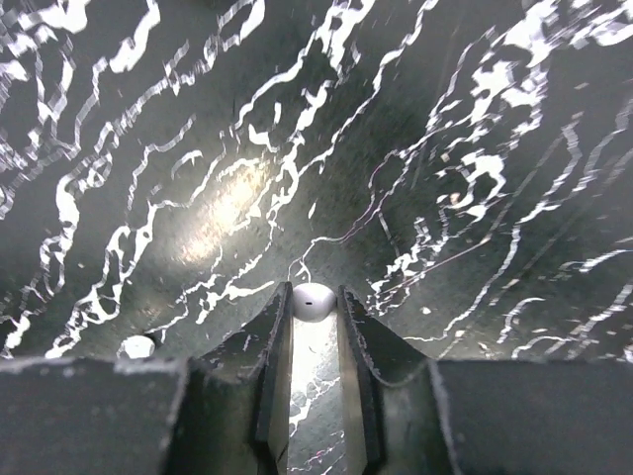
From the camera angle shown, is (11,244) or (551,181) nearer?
(551,181)

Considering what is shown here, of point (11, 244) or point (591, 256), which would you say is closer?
point (591, 256)

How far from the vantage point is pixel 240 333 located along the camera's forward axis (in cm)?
9.5

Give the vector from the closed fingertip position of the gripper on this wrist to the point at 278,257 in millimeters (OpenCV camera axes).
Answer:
(-27, -8, 120)

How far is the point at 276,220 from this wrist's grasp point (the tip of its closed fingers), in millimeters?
126

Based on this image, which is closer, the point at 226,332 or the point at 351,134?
the point at 351,134

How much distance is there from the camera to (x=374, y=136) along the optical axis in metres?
0.26

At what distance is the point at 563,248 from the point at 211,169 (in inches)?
9.46

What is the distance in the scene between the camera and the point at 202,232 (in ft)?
0.90

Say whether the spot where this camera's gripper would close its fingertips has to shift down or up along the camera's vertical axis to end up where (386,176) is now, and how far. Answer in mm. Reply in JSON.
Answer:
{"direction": "up", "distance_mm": 62}

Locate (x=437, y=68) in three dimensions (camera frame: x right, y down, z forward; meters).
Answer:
(0.075, -0.111, 0.247)

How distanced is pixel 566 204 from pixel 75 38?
352 millimetres

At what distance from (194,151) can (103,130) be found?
2.74 inches

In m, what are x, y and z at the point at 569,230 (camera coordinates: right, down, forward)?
(0.160, -0.007, 0.247)

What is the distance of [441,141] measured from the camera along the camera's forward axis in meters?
0.25

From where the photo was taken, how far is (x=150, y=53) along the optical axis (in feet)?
0.87

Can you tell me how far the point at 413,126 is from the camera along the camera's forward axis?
252mm

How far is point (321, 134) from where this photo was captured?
10.17 inches

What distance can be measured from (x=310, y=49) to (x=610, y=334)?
0.892ft

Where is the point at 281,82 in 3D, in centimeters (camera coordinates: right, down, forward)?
(-2.6, -10.6, 25.8)

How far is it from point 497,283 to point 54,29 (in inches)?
13.92

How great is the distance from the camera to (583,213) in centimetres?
24.6

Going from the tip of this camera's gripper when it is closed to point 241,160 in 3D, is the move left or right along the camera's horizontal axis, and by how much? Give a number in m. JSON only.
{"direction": "left", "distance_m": 0.052}

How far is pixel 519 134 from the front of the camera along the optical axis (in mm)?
246

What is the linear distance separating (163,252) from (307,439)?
17.0 cm
